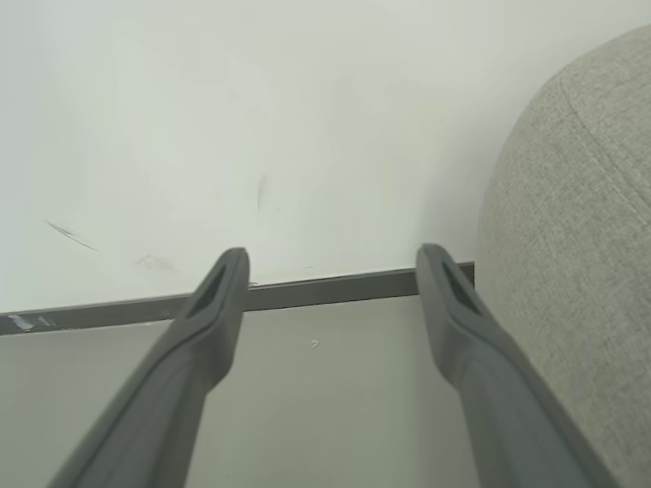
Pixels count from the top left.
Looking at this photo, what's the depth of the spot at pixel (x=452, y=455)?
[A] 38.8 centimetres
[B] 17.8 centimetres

A

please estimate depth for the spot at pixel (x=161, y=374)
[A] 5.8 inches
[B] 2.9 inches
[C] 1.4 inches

B

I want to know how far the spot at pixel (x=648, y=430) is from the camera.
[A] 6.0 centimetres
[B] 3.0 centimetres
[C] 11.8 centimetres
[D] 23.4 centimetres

C

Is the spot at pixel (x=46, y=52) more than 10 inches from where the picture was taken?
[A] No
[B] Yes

B

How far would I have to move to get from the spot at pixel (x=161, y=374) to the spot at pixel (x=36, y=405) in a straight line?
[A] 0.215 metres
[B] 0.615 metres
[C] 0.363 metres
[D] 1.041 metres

B

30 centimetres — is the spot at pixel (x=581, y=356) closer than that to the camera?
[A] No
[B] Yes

B

